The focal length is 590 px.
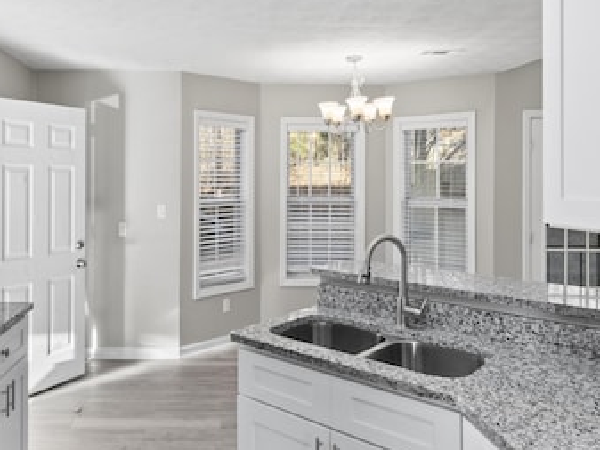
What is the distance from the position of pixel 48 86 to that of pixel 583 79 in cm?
424

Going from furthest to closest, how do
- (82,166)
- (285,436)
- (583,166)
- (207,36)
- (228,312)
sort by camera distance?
(228,312) → (82,166) → (207,36) → (285,436) → (583,166)

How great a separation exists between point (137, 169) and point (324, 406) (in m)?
3.26

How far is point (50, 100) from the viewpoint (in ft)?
15.5

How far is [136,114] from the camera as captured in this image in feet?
15.9

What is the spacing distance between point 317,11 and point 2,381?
2473 mm

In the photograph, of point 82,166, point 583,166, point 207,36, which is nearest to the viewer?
point 583,166

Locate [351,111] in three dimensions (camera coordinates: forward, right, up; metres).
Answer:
(4.19, 0.35, 0.80)

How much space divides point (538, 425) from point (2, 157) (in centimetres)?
337

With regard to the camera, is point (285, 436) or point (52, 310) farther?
point (52, 310)

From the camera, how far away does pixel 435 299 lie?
261 centimetres

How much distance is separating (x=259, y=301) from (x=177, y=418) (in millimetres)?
2180

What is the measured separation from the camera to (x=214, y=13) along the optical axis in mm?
3248

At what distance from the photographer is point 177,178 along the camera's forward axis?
16.2 feet

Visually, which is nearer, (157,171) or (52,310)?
(52,310)

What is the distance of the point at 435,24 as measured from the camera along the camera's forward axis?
3.69 meters

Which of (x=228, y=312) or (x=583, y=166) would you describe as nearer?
(x=583, y=166)

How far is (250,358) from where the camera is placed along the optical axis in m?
2.40

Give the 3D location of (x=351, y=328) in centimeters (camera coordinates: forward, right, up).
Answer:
(266, 21, -44)

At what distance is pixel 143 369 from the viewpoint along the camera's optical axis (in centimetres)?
472

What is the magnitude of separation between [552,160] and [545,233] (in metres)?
3.72

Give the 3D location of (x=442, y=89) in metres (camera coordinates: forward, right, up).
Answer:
(5.72, 1.31, 1.28)

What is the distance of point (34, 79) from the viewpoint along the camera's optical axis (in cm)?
465
